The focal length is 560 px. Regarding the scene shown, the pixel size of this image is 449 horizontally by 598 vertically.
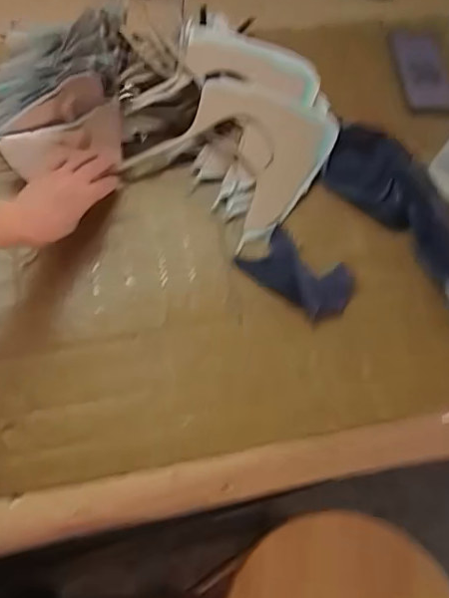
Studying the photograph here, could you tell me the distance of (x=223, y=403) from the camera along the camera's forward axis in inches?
22.65

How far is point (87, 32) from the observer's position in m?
0.652

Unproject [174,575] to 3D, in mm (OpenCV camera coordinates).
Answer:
(-114, 581, 1224)

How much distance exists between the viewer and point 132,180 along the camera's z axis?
2.246 feet

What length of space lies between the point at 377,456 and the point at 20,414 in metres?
0.375

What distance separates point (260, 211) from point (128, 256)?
17.0cm

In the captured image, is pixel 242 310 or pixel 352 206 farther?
pixel 352 206

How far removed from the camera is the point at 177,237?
0.654 m

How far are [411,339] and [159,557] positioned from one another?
0.850 meters

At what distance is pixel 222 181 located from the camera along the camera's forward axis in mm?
690

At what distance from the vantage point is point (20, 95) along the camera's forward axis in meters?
0.641

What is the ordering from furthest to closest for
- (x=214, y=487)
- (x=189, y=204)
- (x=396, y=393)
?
(x=189, y=204) > (x=396, y=393) > (x=214, y=487)

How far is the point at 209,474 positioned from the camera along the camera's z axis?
53.3 centimetres

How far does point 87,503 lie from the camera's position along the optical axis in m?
0.518

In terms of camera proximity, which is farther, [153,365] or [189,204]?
[189,204]

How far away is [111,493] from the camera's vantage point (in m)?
0.521

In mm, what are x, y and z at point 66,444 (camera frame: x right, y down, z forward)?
(-154, 137, 536)

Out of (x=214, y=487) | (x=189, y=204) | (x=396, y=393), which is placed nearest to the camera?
(x=214, y=487)

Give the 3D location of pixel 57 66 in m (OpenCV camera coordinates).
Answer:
(-0.212, -0.294, 0.665)

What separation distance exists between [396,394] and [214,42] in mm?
504

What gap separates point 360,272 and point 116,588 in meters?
0.921

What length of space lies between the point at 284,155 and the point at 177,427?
36.6 cm

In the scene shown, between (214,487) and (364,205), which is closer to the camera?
(214,487)
